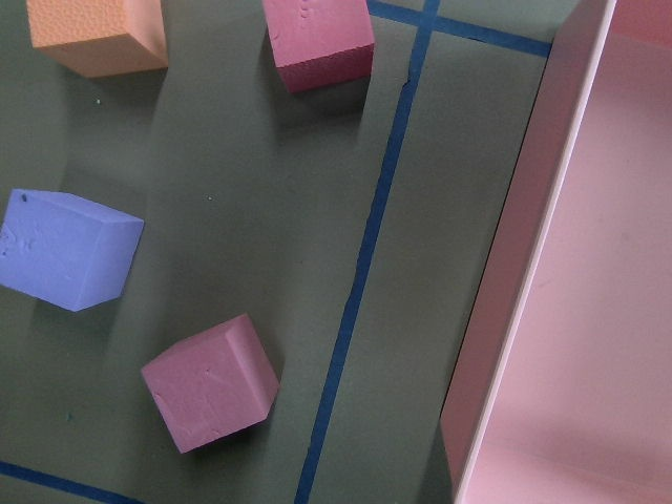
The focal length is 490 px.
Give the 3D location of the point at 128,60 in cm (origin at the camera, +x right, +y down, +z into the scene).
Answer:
(-14.0, -12.8, 32.5)

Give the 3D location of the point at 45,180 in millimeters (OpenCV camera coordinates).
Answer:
(-213, -51, 354)

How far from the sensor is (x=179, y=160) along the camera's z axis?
1.145 ft

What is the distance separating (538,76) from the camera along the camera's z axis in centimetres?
33.6

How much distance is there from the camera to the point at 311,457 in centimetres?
36.0

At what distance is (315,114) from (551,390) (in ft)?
0.849

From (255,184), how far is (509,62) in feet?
0.645

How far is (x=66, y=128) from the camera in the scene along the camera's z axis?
35.1cm

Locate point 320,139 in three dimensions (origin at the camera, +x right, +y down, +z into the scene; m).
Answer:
(-0.012, -0.079, 0.344)

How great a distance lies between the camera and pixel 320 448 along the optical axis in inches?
14.13

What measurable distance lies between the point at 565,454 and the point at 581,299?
0.113 m

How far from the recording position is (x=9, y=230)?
296mm

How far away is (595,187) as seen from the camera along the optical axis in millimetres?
338

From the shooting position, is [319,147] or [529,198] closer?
[529,198]

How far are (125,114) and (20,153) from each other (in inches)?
3.30

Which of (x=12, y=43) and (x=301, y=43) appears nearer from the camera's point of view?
(x=301, y=43)

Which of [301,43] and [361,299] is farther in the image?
[361,299]

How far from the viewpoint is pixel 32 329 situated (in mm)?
361

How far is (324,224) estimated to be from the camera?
1.142ft

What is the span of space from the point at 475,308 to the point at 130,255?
24.7 centimetres
